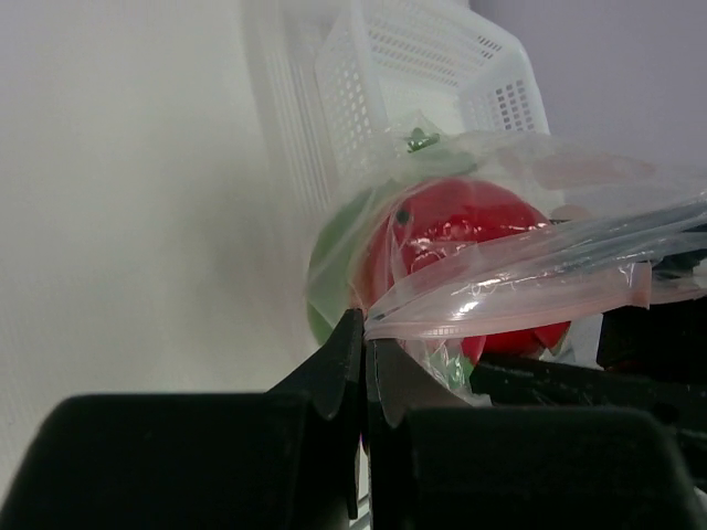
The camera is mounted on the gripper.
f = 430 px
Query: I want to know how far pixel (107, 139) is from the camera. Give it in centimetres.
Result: 29.7
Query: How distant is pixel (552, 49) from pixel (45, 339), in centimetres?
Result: 76.5
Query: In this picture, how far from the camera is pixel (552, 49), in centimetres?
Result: 68.4
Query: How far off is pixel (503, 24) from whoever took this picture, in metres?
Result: 0.731
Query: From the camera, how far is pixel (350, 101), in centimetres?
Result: 38.5
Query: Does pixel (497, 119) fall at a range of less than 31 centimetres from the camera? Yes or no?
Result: no
